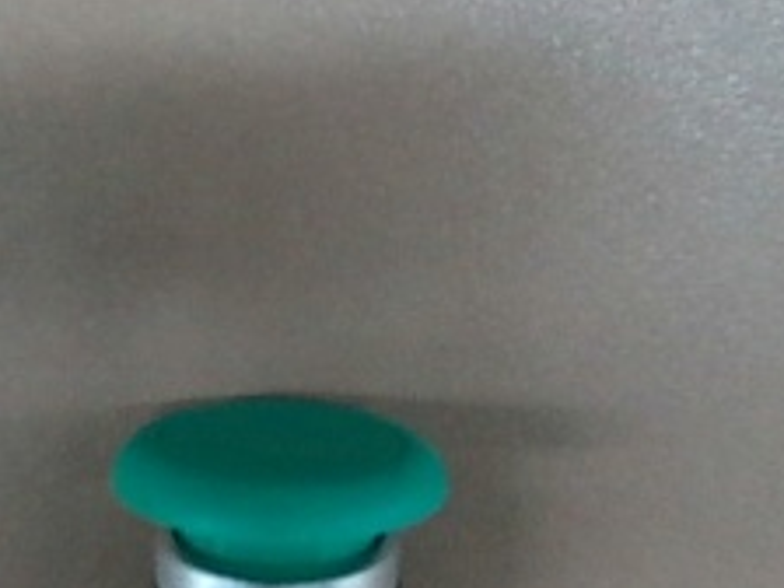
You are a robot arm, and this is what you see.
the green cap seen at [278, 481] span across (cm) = 3.7
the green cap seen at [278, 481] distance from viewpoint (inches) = 5.9
